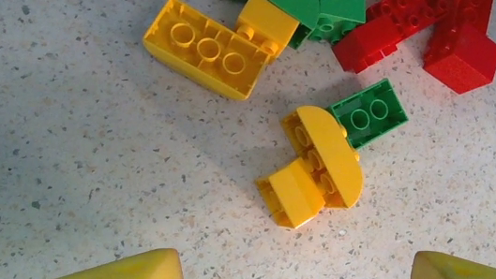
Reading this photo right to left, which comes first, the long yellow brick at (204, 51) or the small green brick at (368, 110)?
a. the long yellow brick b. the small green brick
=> b. the small green brick
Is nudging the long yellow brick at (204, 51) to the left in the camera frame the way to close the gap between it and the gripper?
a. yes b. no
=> b. no
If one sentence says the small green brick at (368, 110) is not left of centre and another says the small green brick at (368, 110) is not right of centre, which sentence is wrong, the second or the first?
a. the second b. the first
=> a. the second
